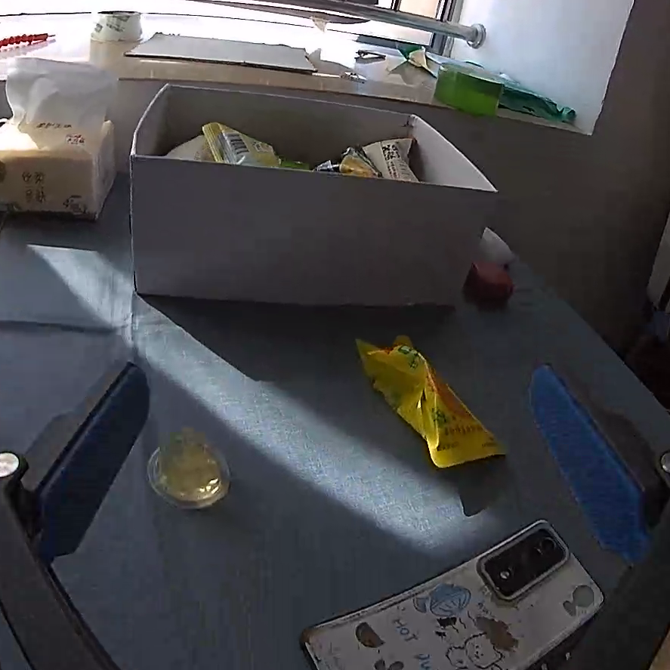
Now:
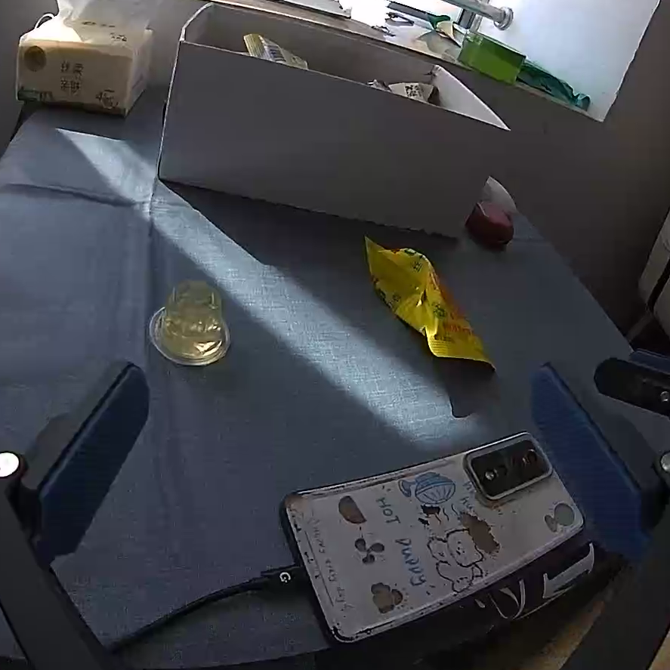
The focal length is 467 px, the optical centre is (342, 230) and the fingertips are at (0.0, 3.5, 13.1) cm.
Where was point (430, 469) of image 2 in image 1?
[444, 581]
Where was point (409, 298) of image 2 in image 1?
[408, 397]
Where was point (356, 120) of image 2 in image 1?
[331, 210]
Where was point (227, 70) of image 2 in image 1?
[186, 180]
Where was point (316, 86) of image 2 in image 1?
[283, 183]
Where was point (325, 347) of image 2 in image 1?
[327, 466]
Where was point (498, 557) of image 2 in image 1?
[517, 652]
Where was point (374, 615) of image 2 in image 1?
out of view
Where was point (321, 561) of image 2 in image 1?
out of view
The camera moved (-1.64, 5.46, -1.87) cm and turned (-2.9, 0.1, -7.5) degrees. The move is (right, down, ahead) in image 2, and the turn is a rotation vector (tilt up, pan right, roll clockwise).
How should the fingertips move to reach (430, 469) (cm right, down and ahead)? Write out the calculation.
In image 1: (444, 581)
Lens distortion: too large to triangulate
Depth by eye ≈ 21.4 cm
Right of the camera ≈ 4.6 cm
Down from the camera ≈ 12.3 cm
From the fingertips = (right, down, depth) − fingertips = (4.6, 12.3, 21.4) − (0.0, 3.5, 13.1) = (4.6, 8.8, 8.3) cm
Would the fingertips close on that exact spot? no
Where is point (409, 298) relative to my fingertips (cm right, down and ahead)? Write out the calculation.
In image 1: (408, 397)
Lens distortion: too large to triangulate
Depth by eye ≈ 31.5 cm
Right of the camera = (x − centre x) × depth / focal length = (409 − 342) × 31.5 / 467 = 4.5 cm
Down from the camera = (y − centre y) × depth / focal length = (298 − 230) × 31.5 / 467 = 4.6 cm
From the fingertips = (right, down, depth) − fingertips = (4.5, 4.6, 31.5) − (0.0, 3.5, 13.1) = (4.5, 1.1, 18.4) cm
Would the fingertips close on that exact spot? no
